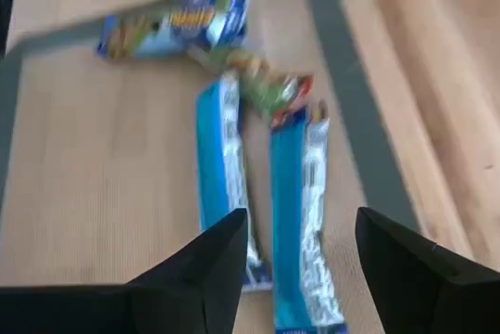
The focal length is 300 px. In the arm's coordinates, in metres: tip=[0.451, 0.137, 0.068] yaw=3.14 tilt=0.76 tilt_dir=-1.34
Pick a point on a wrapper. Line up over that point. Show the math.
Wrapper: pixel (222, 176)
Going straight down, the gripper lands at: (315, 239)
Offset right in the image: about -0.049 m
Offset up in the image: about 0.035 m
Image right, in the arm's axes = (cos(yaw), sin(yaw)) = (cos(3.14), sin(3.14)) = (-1.000, 0.002)
Image up, in the arm's axes = (-sin(yaw), cos(yaw)) = (-0.002, -1.000)
Move = offset right * image right + offset up * image up = -0.049 * (-1.000, 0.002) + 0.035 * (-0.002, -1.000) = (0.049, -0.035) m
New position = tip + move = (0.451, 0.137) + (0.049, -0.035) = (0.500, 0.102) m
Distance to move = sqrt(0.049^2 + (-0.035)^2) = 0.060 m
Lined up to begin with (within 0.02 m)? 0.060 >= 0.02, so no
